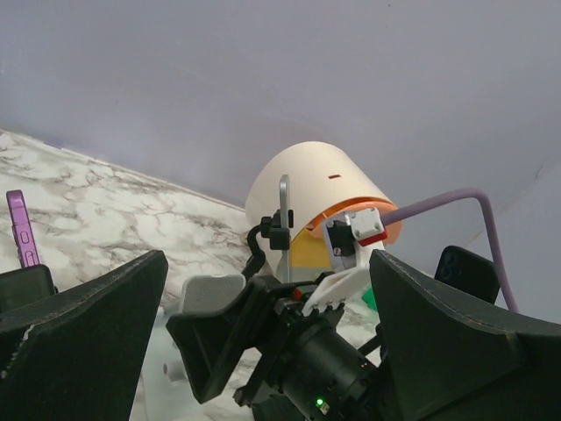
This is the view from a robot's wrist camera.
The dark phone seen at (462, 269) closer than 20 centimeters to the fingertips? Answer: No
